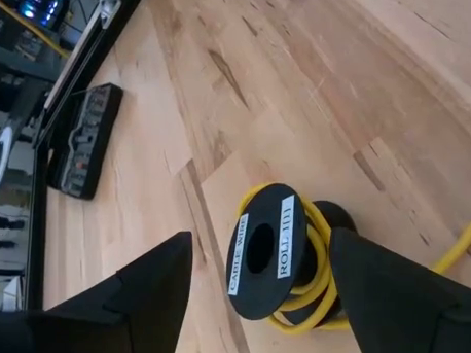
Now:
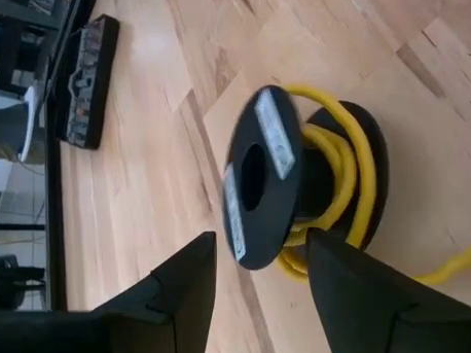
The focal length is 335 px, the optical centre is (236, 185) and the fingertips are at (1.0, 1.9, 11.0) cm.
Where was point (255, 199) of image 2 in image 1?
[260, 266]
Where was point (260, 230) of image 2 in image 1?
[261, 289]
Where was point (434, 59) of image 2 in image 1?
[377, 164]
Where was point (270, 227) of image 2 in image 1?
[273, 288]
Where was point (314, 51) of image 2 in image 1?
[295, 146]
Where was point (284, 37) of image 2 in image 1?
[272, 131]
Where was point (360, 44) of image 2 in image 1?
[328, 146]
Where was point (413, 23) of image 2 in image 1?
[363, 137]
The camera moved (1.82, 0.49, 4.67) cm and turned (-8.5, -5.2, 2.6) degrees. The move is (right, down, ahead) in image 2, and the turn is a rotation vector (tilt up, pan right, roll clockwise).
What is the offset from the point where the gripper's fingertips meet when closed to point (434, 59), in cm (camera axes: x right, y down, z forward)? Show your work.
Match in image 1: (377, 164)
Lens distortion: small
Without the rotation = (377, 164) rotated by (8.5, 5.2, -2.6) degrees = (416, 104)
Disparity in y = 104 - 59 = 45 px
Pixels from centre = 104 - 185 = -81 px
Depth = (focal length * move down - pixels from centre * move ahead) / disparity = (335 * 0.49 - (-81) * 4.67) / 45 = (164.15 - (-378.27)) / 45 = 542.42 / 45 = 12.1 cm
Right of the camera = (x - centre x) * depth / focal length = (434 - 236) * 12.1 / 335 = 7.2 cm
Down from the camera = (y - centre y) * depth / focal length = (59 - 185) * 12.1 / 335 = -4.6 cm
From the fingertips = (right, down, depth) - fingertips = (7.2, -4.6, 12.1) - (1.0, 1.9, 11.0) = (6.2, -6.5, 1.1) cm
Would the fingertips close on that exact spot? no
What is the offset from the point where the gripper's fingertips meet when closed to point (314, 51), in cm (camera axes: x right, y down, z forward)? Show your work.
Match in image 1: (295, 146)
Lens distortion: small
Without the rotation = (295, 146) rotated by (8.5, 5.2, -2.6) degrees = (326, 89)
Disparity in y = 89 - 51 = 38 px
Pixels from centre = 89 - 185 = -96 px
Depth = (focal length * move down - pixels from centre * move ahead) / disparity = (335 * 0.49 - (-96) * 4.67) / 38 = (164.15 - (-448.32)) / 38 = 612.47 / 38 = 16.1 cm
Right of the camera = (x - centre x) * depth / focal length = (314 - 236) * 16.1 / 335 = 3.7 cm
Down from the camera = (y - centre y) * depth / focal length = (51 - 185) * 16.1 / 335 = -6.4 cm
From the fingertips = (right, down, depth) - fingertips = (3.7, -6.4, 16.1) - (1.0, 1.9, 11.0) = (2.7, -8.3, 5.1) cm
Would the fingertips close on that exact spot? no
